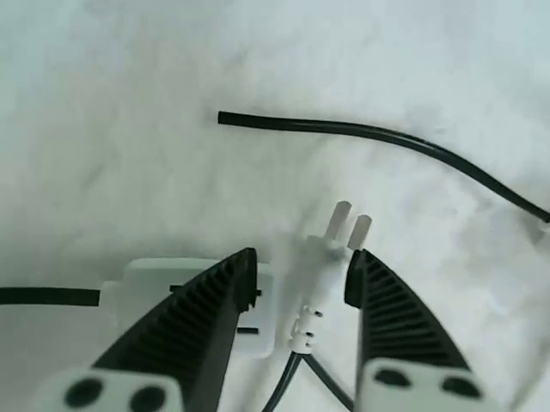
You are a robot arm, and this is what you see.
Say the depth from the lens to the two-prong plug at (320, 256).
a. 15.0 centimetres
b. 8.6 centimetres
a
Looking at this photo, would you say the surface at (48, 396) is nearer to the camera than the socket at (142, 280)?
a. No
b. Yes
b
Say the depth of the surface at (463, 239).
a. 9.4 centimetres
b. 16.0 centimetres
b
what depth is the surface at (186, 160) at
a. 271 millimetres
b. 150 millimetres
b
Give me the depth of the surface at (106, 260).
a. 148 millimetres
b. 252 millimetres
a
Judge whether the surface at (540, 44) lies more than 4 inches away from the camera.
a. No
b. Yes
b
